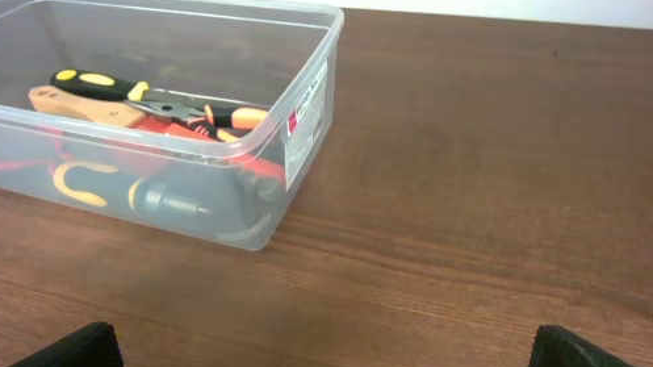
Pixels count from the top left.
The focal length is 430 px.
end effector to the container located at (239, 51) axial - 32.4 centimeters
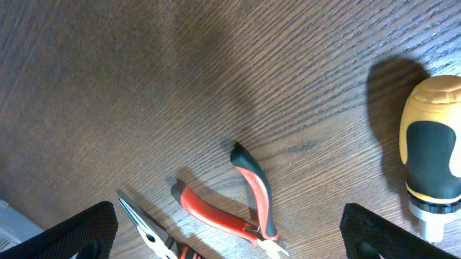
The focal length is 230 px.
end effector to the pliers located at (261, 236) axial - 6.0 centimeters
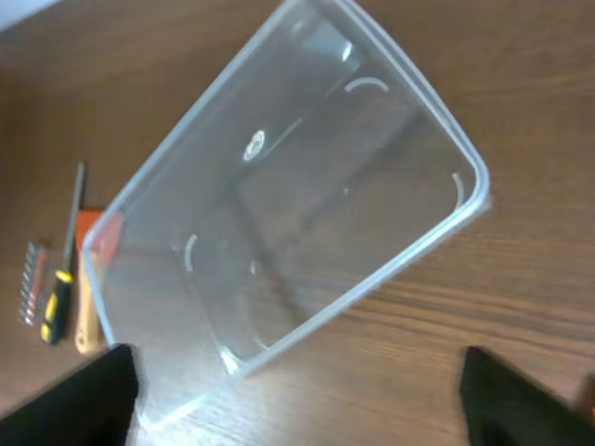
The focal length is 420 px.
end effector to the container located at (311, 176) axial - 28.0 centimeters
